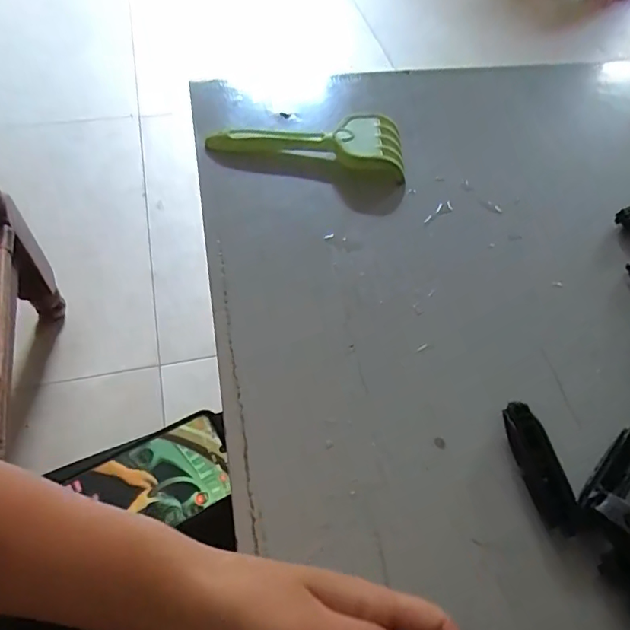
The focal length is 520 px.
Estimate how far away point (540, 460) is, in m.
0.311
